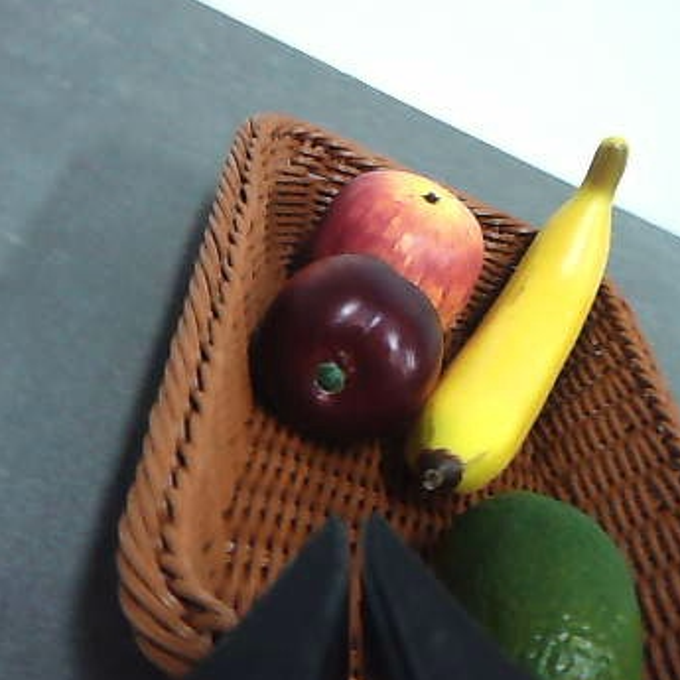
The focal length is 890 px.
**Question:** From the camera's view, a person staring at the dark purple round fruit seen at <345, 349> hears 'look at the avocado'. Which way do they turn, left or right?
**Answer:** right

**Question:** Going to the yellow banana after the red apple, would the gripper head right or left?
**Answer:** right

**Question:** Which direction, left or right in the image, do you nudge the red apple to move it nearer the yellow banana?
**Answer:** right

**Question:** Suppose you stand behind the camera facing the same way. Which shoulder, right or left, is the avocado farther from?
**Answer:** left

